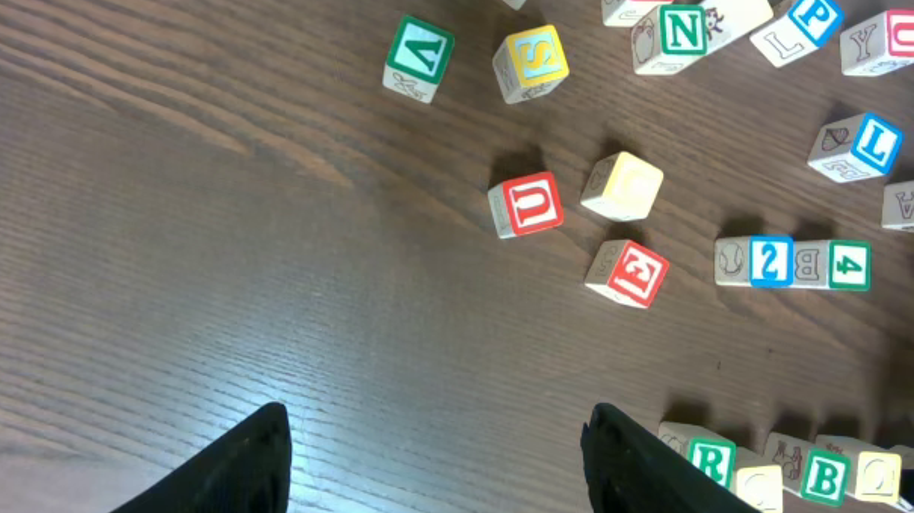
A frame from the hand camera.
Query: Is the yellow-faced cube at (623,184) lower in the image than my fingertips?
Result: No.
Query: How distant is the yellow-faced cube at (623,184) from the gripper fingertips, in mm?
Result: Around 222 mm.
